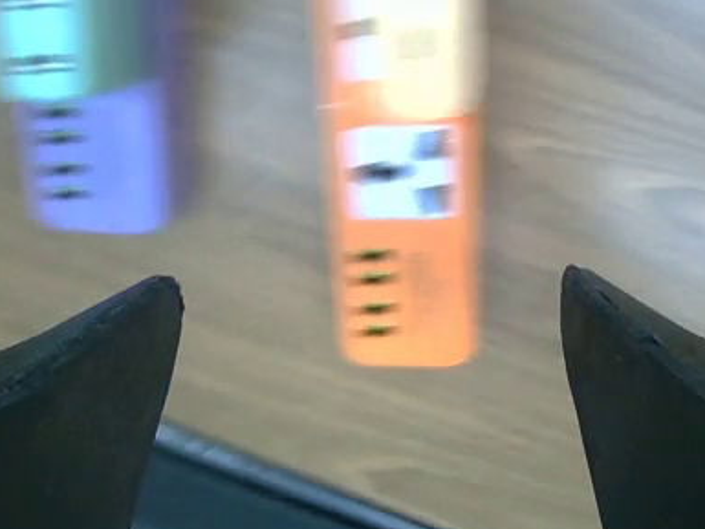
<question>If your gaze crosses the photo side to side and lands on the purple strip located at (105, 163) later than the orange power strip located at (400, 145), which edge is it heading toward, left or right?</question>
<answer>Left.</answer>
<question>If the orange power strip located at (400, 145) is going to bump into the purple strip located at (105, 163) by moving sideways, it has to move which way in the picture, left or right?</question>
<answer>Left.</answer>
